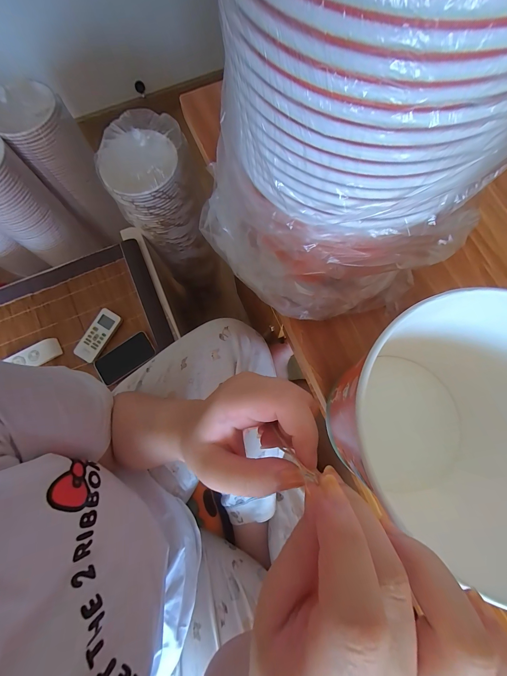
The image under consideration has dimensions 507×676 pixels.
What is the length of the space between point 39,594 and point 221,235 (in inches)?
13.76

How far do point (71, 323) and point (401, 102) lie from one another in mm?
756

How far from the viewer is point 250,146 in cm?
16.3

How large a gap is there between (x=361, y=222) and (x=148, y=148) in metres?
0.557

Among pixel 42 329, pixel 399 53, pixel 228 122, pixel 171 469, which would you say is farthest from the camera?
pixel 42 329

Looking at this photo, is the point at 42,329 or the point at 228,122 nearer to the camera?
the point at 228,122

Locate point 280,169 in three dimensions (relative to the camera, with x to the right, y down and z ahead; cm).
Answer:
(1.5, -9.5, 15.2)

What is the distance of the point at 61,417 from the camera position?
259 mm

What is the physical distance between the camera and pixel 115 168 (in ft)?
1.773

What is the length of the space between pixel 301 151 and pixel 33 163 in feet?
2.909

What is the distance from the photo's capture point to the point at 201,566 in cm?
40.8

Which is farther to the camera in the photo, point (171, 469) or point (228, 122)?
point (171, 469)

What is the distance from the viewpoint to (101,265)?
2.224ft

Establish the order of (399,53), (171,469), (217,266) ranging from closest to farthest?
(399,53) → (171,469) → (217,266)

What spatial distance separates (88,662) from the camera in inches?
7.77

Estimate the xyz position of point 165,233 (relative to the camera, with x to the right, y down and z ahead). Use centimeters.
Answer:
(-22.3, -26.0, 67.0)

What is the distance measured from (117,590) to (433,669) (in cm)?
27.1

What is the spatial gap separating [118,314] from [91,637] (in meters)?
0.581

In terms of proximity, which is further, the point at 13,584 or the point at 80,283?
the point at 80,283

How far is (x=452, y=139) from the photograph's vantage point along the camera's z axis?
0.119 metres

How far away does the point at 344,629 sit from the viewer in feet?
0.256

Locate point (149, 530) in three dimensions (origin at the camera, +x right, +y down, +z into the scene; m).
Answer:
(-0.125, 0.229, 0.305)

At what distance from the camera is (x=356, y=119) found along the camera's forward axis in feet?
0.370
